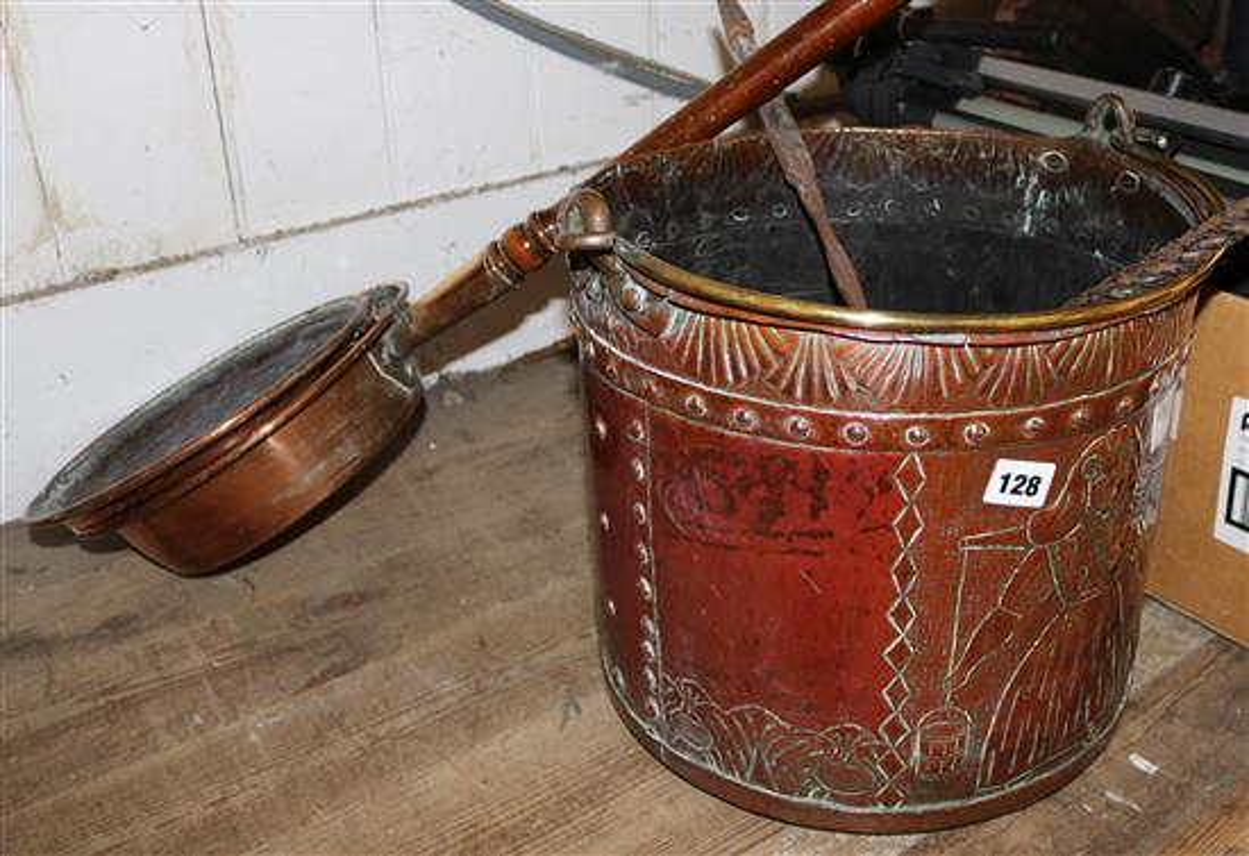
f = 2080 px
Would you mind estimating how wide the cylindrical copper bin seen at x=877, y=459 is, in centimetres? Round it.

31 centimetres

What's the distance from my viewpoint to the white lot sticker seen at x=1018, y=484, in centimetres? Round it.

110 centimetres

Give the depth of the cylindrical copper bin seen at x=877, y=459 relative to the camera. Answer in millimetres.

1092 millimetres

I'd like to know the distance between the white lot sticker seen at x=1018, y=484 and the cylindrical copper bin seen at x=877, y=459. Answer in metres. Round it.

0.08 metres

